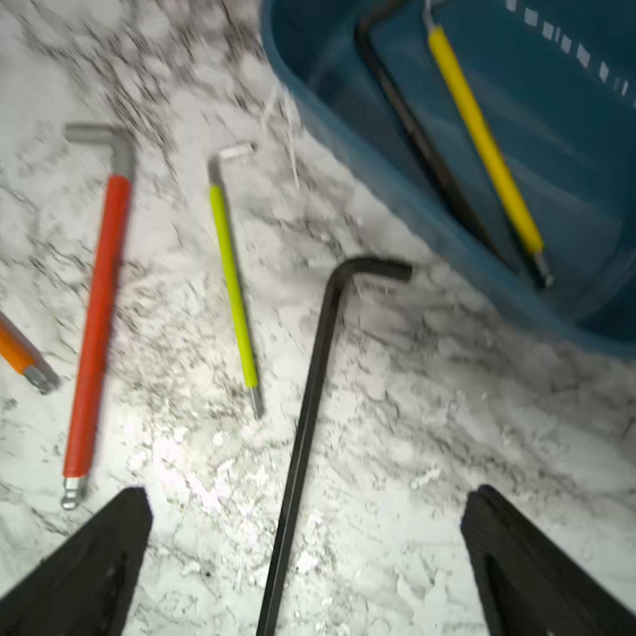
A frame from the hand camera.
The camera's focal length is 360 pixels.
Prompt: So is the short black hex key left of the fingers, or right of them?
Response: right

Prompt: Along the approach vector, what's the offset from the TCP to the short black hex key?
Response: 14.0 cm

